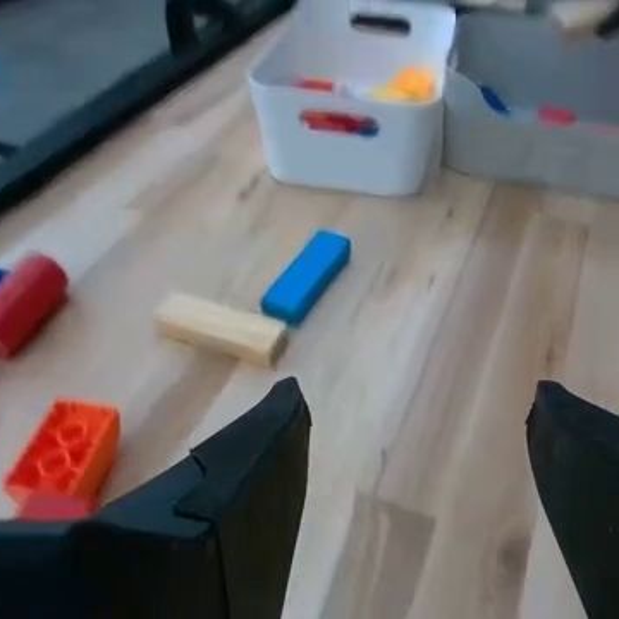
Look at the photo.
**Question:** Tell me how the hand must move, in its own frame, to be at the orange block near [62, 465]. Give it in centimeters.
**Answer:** Left 15.1 centimetres, down 9.8 centimetres, forward 12.1 centimetres.

